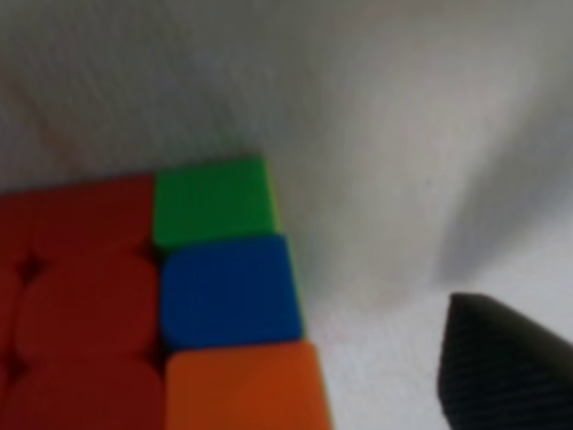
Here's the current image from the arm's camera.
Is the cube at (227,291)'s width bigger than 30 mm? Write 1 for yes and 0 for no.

0

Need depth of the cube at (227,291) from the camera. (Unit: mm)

Looks like 93 mm.

